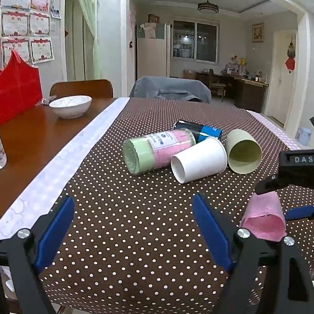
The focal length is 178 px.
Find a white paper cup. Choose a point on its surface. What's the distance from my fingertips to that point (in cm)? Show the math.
Where the fingertips would meet: at (131, 197), depth ~ 13.1 cm
White paper cup: at (200, 159), depth ~ 28.3 cm
Forward = object depth - fingertip depth = 28.3 - 13.1 = 15.2 cm
Right of the fingertips ~ 11.5 cm
Down from the fingertips ~ -2.0 cm
Straight-line distance = sqrt(forward**2 + right**2 + down**2) = sqrt(15.2**2 + 11.5**2 + (-2.0)**2) = 19.2 cm
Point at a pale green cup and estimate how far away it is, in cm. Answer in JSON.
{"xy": [244, 151], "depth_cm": 34.3}
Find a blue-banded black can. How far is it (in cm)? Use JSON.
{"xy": [203, 129], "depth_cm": 36.3}
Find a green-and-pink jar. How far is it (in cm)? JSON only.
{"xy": [154, 150], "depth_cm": 30.3}
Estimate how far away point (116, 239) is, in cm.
20.5
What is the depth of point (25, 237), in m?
0.065
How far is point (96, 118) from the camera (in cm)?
59.3
